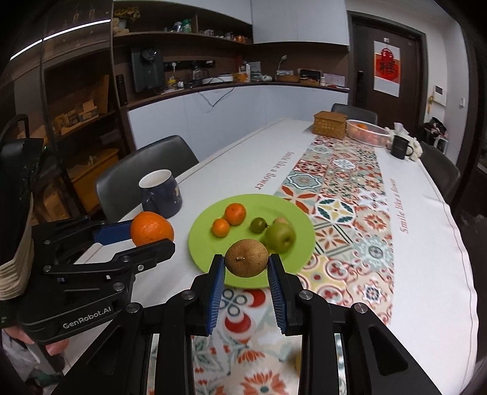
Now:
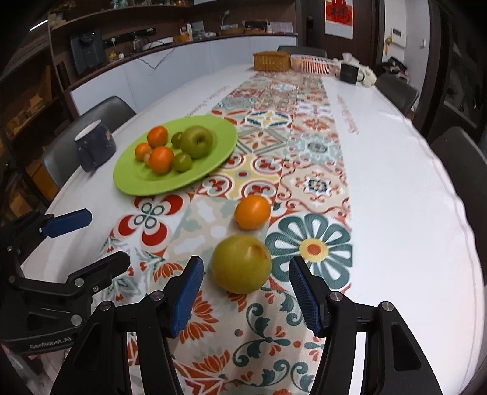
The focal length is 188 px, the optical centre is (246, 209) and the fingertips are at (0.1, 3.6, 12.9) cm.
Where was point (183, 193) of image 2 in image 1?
[265, 287]
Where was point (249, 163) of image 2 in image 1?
[322, 266]
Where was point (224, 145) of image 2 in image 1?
[304, 245]
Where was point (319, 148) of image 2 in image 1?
[377, 252]
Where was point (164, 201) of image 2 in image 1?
[247, 292]
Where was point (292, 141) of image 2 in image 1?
[356, 243]
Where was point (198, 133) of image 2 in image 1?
[285, 233]
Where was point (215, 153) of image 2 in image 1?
[296, 251]
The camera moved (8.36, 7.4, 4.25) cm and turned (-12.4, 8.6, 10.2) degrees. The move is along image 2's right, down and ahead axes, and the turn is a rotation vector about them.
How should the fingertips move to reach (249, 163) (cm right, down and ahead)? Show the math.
Match in image 1: (322, 266)
Lens distortion: too large to triangulate
Depth: about 26.0 cm
Right of the camera = (x - centre x) * depth / focal length = (249 - 246) * 26.0 / 188 = 0.4 cm
Down from the camera = (y - centre y) * depth / focal length = (163 - 209) * 26.0 / 188 = -6.4 cm
From the fingertips = (right, down, depth) - fingertips = (0.4, -6.4, 26.0) - (0.1, 3.6, 12.9) = (0.3, -10.0, 13.1) cm
Is that point where the fingertips would close? no
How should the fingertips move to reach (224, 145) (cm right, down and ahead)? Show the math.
Match in image 1: (304, 245)
Lens distortion: too large to triangulate
Depth: about 26.6 cm
Right of the camera: about -3.2 cm
Down from the camera: about -9.5 cm
From the fingertips = (right, down, depth) - fingertips = (-3.2, -9.5, 26.6) - (0.1, 3.6, 12.9) = (-3.3, -13.1, 13.7) cm
Is that point where the fingertips would close? no
